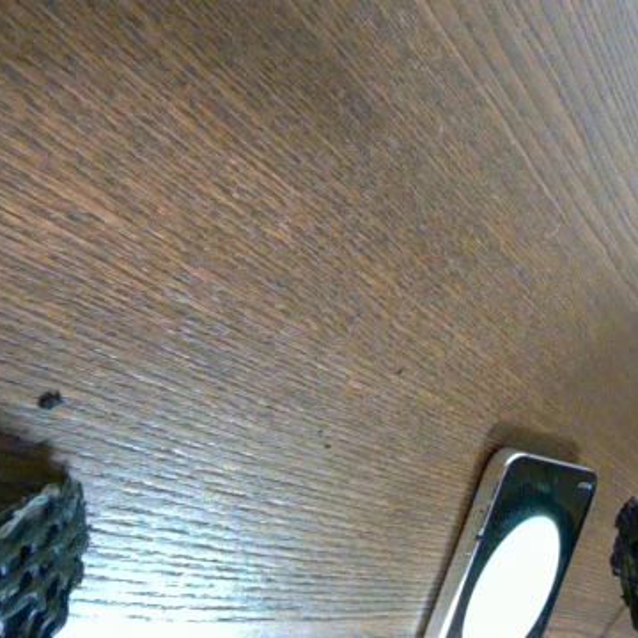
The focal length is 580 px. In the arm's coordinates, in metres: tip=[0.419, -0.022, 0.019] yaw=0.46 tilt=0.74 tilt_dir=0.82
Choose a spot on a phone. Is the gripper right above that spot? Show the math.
Phone: at (534, 493)
Where the gripper would land: (245, 450)
Offset right in the image ≈ 0.105 m
Offset up in the image ≈ -0.044 m
Image right, in the arm's axes = (cos(yaw), sin(yaw)) = (cos(0.46), sin(0.46)) = (0.896, 0.444)
Image up, in the arm's axes = (-sin(yaw), cos(yaw)) = (-0.444, 0.896)
Move = offset right * image right + offset up * image up = 0.105 * (0.896, 0.444) + (-0.044) * (-0.444, 0.896) = (0.114, 0.007) m
New position = tip + move = (0.419, -0.022) + (0.114, 0.007) = (0.533, -0.015) m
Length of the move = sqrt(0.114^2 + 0.007^2) = 0.114 m
Lined up (within 0.02 m)? 0.114 >= 0.02, so no
